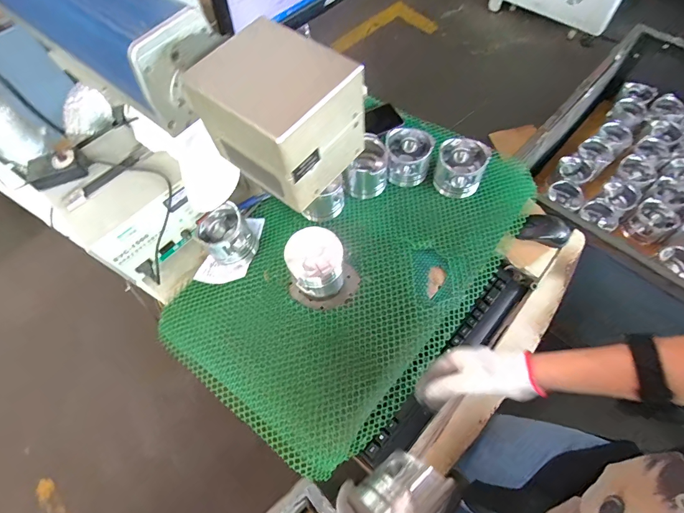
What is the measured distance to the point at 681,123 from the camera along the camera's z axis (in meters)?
1.056

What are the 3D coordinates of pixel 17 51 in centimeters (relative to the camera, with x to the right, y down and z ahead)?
(-57.9, -36.6, 67.1)

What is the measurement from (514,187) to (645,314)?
427 millimetres

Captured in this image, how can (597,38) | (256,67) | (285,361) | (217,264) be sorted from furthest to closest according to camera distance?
1. (597,38)
2. (217,264)
3. (285,361)
4. (256,67)

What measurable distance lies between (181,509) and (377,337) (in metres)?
0.991

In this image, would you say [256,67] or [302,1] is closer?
[256,67]

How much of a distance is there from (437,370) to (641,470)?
0.239 m

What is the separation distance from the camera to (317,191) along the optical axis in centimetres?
34.9

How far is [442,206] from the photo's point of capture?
737mm

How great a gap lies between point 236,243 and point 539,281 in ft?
1.907

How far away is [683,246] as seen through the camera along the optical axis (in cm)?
90.5

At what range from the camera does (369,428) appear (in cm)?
58.3

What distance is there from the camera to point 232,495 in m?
1.146

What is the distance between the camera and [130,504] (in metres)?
1.173

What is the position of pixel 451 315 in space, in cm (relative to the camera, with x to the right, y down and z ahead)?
(18.8, 10.2, 64.5)

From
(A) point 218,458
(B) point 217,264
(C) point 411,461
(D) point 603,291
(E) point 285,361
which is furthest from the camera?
(A) point 218,458

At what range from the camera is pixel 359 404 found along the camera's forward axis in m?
0.581

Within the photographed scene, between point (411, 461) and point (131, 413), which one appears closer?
point (411, 461)

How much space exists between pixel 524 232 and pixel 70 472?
60.03 inches

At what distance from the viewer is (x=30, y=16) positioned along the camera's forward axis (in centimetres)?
47.0

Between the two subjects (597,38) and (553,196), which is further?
(597,38)

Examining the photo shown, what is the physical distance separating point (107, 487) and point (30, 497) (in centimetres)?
35.4

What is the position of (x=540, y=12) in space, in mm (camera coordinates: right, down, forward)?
(1064, -1309, 2018)
